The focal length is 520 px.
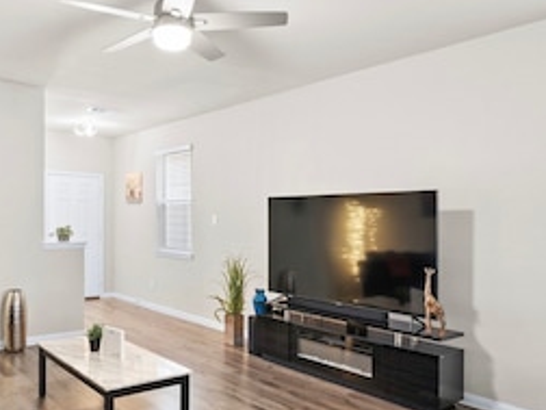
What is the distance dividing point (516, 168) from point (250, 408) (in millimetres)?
2364

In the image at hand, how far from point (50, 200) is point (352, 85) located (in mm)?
4777

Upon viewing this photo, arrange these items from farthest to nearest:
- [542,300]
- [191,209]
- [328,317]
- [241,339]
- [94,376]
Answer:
[191,209], [241,339], [328,317], [542,300], [94,376]

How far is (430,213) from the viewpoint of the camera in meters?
3.85

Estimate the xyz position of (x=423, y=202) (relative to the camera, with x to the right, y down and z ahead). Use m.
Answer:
(1.00, -0.01, 3.89)

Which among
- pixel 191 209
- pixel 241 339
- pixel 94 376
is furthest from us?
pixel 191 209

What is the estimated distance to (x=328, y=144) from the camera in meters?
4.89

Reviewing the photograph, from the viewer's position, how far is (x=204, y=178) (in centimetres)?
619

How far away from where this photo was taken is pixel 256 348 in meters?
4.82

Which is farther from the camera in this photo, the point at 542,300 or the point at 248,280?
the point at 248,280

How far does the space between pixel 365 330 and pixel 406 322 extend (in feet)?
1.00

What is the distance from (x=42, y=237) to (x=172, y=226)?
212cm

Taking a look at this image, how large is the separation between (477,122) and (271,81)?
1800 mm

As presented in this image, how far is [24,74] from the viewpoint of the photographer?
14.3ft

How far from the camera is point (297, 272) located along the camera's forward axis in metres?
4.70

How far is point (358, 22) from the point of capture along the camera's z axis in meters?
3.51

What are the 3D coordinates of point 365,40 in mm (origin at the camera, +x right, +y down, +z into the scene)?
(592, -1148, 3856)

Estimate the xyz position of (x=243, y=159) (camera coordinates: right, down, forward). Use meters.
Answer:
(-0.38, -0.49, 5.70)

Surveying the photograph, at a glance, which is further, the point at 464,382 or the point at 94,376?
the point at 464,382

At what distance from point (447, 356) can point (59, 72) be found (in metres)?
3.76

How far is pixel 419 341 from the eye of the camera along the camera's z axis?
392 cm

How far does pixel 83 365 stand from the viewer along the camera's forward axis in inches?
117
